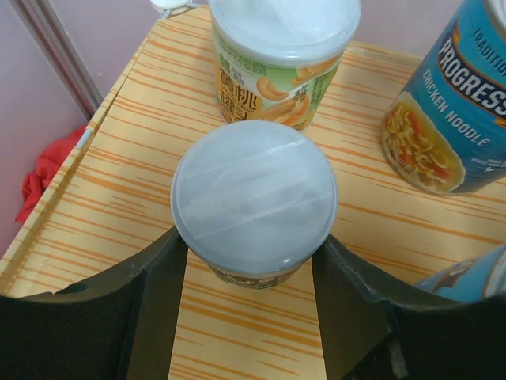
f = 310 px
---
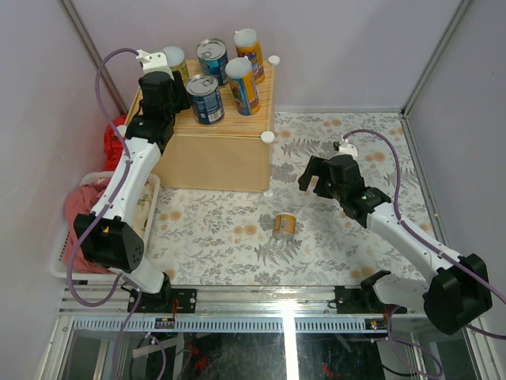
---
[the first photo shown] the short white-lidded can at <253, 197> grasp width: 6.3cm
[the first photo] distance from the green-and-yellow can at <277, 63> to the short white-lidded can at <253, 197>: 7.2cm
